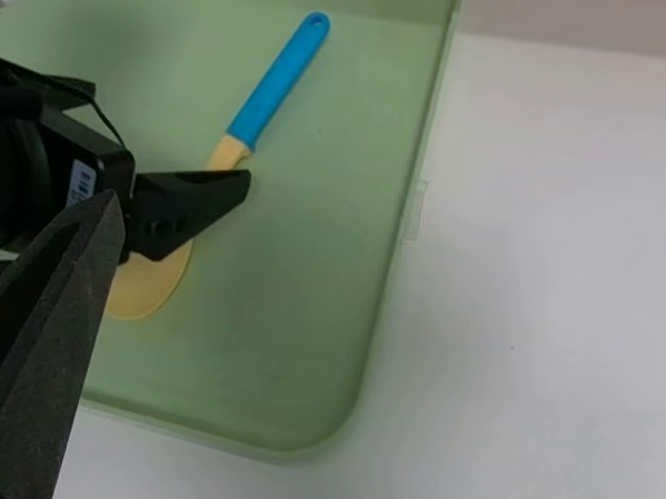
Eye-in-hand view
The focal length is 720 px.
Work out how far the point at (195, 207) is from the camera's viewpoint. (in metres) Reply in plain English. From where the picture was taken, the point at (195, 207) is about 0.280 metres away.
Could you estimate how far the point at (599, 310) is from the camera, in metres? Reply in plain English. Measured from the camera, the point at (599, 310) is 0.311 metres away.
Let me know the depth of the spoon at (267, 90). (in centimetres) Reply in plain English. The spoon at (267, 90) is at a depth of 35.1 centimetres.
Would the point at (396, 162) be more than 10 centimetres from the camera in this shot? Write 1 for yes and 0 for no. 1
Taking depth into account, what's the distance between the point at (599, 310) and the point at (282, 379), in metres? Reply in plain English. The distance of the point at (599, 310) from the point at (282, 379) is about 0.141 metres.
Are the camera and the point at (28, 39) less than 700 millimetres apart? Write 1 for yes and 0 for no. 1
